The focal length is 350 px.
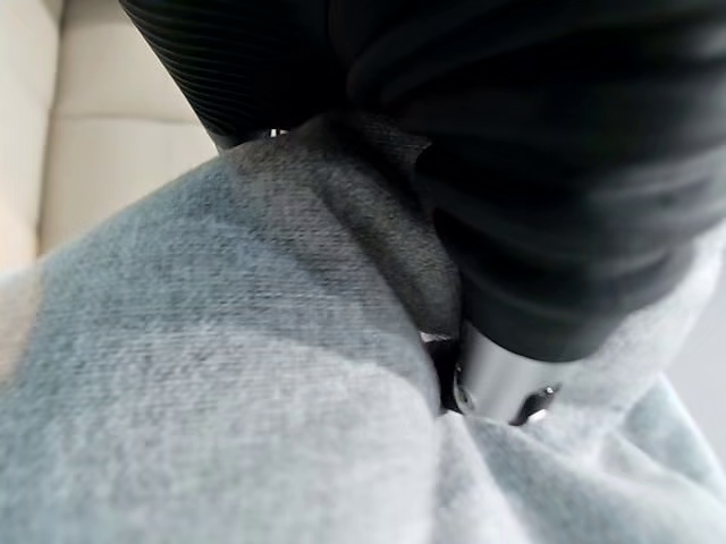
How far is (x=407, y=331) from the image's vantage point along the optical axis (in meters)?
0.076

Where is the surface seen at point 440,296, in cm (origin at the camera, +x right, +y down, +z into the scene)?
(1.5, 0.1, 7.5)

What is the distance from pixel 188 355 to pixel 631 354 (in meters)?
0.091

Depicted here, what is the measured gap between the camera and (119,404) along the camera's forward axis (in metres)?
0.057

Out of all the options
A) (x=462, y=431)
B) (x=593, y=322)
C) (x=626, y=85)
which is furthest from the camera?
(x=462, y=431)

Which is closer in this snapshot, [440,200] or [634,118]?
[634,118]

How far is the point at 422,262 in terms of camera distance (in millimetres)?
72

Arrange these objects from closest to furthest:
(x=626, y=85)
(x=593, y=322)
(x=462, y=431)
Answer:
(x=626, y=85), (x=593, y=322), (x=462, y=431)

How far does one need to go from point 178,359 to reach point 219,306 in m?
0.011

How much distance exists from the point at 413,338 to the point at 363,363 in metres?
0.014

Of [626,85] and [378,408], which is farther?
[378,408]

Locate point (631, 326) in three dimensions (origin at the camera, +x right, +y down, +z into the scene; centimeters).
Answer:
(5.4, 0.7, 7.5)

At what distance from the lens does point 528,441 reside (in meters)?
0.090

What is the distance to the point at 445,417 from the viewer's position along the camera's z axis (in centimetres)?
9.1

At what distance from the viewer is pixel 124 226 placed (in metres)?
0.071

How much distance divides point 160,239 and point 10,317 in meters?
0.029

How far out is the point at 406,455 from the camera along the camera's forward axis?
2.66 inches

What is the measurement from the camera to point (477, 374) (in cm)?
8.2

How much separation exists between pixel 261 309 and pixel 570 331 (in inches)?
2.26

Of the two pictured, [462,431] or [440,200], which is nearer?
[440,200]

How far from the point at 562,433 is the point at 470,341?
0.039 m

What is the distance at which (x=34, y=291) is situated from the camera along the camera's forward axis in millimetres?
66

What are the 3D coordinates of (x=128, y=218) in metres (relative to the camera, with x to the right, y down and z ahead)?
(-0.049, -0.015, 0.072)
